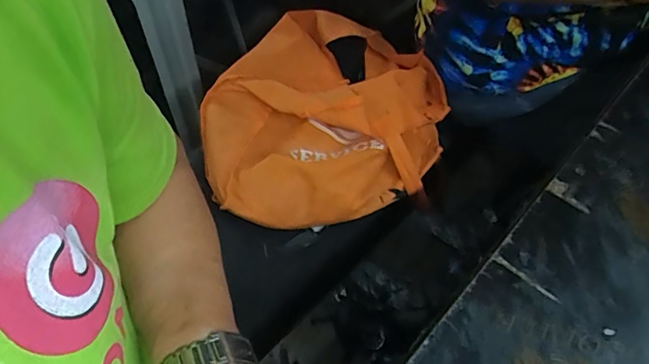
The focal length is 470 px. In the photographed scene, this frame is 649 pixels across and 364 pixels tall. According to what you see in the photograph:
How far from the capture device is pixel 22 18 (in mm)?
162

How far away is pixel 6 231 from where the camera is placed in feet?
0.516

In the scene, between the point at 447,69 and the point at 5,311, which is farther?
the point at 447,69

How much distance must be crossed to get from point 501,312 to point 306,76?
457 mm

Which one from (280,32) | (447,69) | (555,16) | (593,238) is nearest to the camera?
(593,238)

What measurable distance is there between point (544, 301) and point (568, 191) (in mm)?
98

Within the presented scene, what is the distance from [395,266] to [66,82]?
984mm

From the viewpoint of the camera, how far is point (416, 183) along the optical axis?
605 millimetres

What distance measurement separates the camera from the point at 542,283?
1.110ft

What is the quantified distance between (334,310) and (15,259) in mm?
958

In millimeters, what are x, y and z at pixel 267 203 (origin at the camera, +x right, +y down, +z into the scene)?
(-69, 26, 563)

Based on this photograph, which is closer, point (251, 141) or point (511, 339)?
point (511, 339)

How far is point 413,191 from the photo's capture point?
609 mm

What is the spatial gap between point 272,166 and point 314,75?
18.0cm

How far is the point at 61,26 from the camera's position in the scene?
0.175 m

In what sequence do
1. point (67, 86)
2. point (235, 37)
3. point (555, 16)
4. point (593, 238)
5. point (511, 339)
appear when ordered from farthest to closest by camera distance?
point (235, 37) > point (555, 16) > point (593, 238) > point (511, 339) > point (67, 86)

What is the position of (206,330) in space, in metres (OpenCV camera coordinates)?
(-0.065, 0.081, 0.257)

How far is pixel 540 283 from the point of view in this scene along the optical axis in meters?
0.339

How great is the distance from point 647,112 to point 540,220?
0.519ft

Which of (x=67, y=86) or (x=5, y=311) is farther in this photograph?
(x=67, y=86)

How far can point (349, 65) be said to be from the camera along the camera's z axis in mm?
715

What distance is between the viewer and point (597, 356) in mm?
314

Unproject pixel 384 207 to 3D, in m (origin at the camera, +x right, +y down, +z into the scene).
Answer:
(0.075, 0.032, 0.598)
